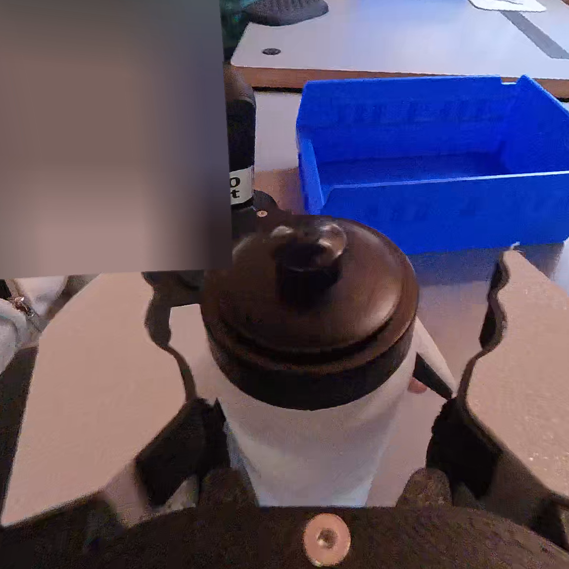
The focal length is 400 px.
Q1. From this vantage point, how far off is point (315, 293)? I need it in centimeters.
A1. It's about 11.2 cm away.

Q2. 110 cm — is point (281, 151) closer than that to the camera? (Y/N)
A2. Y

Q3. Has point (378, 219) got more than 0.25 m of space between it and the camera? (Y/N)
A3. Y

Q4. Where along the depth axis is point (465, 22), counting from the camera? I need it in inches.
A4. Estimated at 31.5 in.

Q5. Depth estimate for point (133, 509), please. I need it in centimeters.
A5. Approximately 7.0 cm.

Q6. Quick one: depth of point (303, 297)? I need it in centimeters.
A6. The depth is 11.2 cm.

